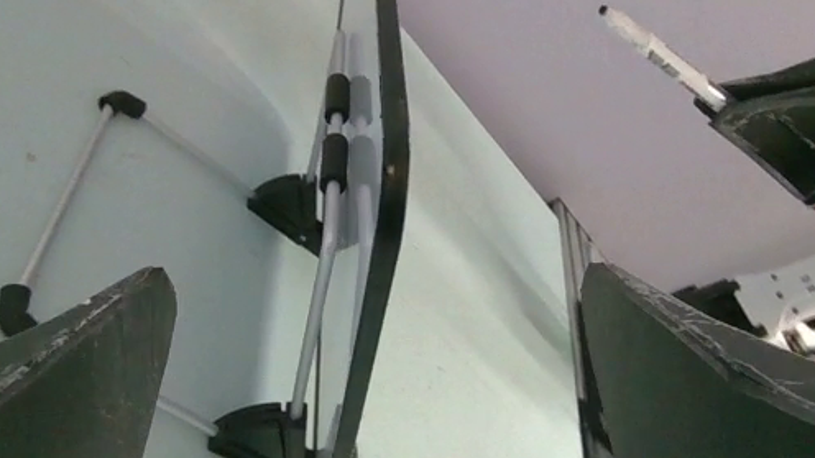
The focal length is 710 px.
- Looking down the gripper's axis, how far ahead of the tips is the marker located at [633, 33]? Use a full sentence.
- Along the gripper's pointing direction, the marker located at [633, 33] lies ahead of the fingertips by 7.2 in.
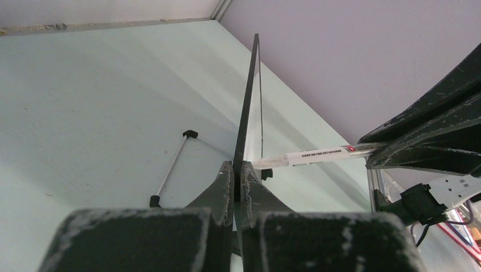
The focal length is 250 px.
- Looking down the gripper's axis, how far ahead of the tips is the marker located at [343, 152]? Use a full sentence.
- Along the gripper's pointing direction, the marker located at [343, 152] lies ahead of the fingertips by 1.0 in.
